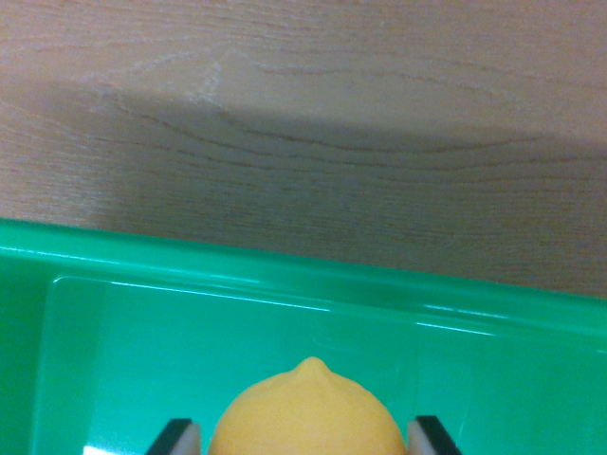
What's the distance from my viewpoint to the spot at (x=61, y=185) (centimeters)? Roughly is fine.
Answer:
About 34 cm
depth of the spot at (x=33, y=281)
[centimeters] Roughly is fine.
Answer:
About 32 cm
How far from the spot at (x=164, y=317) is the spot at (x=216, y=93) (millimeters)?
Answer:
About 131 mm
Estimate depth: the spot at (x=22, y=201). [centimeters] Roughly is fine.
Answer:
About 34 cm
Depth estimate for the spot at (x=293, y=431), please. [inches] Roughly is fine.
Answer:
About 5 in
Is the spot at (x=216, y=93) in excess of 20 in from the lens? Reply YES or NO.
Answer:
NO
